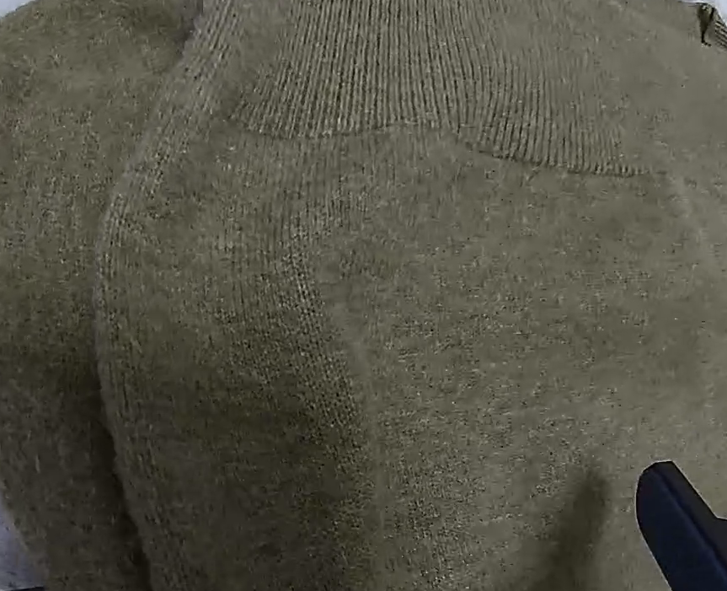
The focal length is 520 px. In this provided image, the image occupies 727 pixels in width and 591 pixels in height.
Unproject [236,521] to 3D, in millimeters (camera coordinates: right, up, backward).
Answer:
(-29, -49, -106)

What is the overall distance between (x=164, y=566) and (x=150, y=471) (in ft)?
0.071

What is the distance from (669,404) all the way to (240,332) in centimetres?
13.5

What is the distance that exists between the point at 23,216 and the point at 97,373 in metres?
0.039

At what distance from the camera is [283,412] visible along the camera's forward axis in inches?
4.46

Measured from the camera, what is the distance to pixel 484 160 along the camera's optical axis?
0.141 metres

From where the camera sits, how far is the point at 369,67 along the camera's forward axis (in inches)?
5.32

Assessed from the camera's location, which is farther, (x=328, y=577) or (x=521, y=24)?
(x=521, y=24)

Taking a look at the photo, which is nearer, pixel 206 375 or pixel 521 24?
pixel 206 375

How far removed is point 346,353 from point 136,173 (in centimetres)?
6.5

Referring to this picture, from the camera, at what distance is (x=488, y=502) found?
0.124 metres

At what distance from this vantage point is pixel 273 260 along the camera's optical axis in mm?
119

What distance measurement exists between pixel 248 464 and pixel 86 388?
40mm

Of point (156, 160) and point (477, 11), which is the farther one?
point (477, 11)

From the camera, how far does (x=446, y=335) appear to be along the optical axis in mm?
129

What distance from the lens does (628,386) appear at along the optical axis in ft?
0.472

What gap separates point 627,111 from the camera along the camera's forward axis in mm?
165

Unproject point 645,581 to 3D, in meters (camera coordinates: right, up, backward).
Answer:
(0.090, -0.095, -0.134)

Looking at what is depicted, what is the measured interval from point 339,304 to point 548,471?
72mm

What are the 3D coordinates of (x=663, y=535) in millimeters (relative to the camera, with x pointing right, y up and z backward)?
(72, -60, -103)

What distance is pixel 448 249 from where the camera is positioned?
13.3 centimetres
